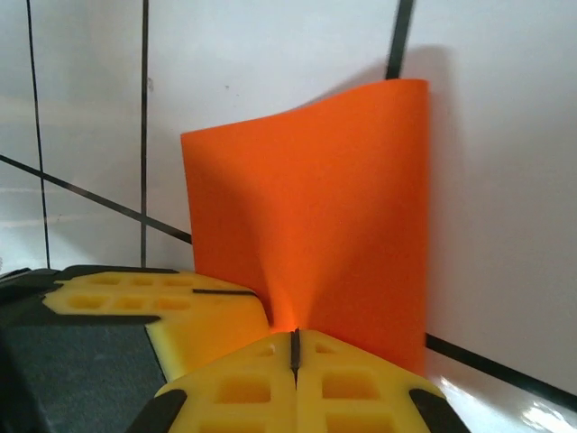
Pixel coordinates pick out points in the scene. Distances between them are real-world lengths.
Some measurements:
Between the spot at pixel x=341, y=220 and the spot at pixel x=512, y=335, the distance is 48 millimeters.
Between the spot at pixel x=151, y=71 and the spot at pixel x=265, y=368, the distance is 119 millimeters.
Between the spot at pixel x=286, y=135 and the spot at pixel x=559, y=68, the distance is 64 millimeters.
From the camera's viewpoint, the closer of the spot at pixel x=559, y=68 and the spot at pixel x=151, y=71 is the spot at pixel x=559, y=68.
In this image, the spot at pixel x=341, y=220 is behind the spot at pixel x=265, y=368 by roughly 22 millimeters.
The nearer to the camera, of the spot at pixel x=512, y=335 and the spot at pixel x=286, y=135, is the spot at pixel x=512, y=335.
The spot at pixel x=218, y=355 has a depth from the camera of 101 millimeters.
